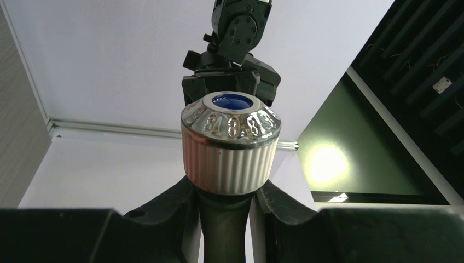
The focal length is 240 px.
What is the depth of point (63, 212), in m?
0.03
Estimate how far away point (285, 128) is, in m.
0.98
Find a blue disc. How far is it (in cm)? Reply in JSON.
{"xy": [231, 101], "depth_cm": 9.7}
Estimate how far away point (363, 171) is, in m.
1.61
